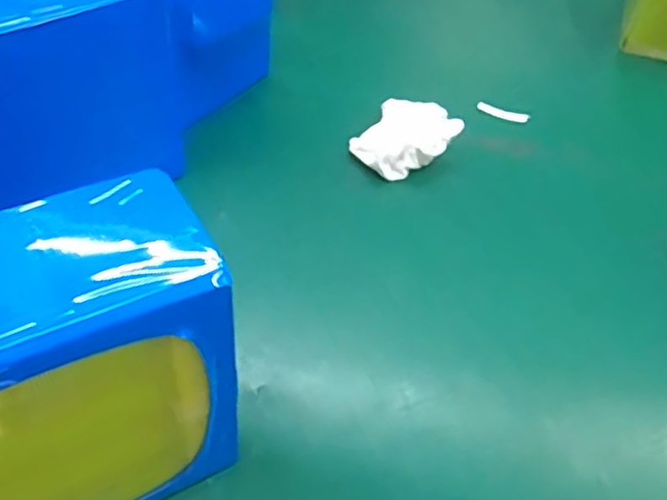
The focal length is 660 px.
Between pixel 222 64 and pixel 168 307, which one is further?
pixel 222 64

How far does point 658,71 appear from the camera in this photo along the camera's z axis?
682mm

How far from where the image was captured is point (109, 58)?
1.506 feet

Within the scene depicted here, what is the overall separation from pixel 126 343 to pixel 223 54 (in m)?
0.340

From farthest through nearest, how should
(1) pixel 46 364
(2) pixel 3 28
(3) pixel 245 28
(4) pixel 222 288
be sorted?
(3) pixel 245 28
(2) pixel 3 28
(4) pixel 222 288
(1) pixel 46 364

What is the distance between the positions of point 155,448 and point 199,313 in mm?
81

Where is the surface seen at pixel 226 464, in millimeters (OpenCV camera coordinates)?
(-54, 107, 328)

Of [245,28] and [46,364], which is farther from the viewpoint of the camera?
[245,28]

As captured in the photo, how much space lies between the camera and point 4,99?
44.5cm

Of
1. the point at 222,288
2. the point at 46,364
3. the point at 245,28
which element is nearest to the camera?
the point at 46,364

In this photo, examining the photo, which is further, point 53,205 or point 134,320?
point 53,205

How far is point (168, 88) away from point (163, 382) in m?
0.305

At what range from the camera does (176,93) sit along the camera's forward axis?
510mm

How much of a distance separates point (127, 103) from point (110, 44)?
5.5 centimetres

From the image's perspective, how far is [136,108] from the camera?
1.647 ft

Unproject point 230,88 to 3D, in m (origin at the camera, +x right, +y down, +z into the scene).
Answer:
(-0.086, -0.135, 0.551)

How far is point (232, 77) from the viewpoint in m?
0.542

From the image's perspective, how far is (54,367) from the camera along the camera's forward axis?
0.221 metres

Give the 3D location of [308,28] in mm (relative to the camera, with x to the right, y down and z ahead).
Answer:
(-28, -253, 749)

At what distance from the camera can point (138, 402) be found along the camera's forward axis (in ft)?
0.854

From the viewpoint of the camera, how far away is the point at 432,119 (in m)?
0.517

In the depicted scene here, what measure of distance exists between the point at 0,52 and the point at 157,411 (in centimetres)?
27.8

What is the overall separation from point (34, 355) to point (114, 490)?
0.104m
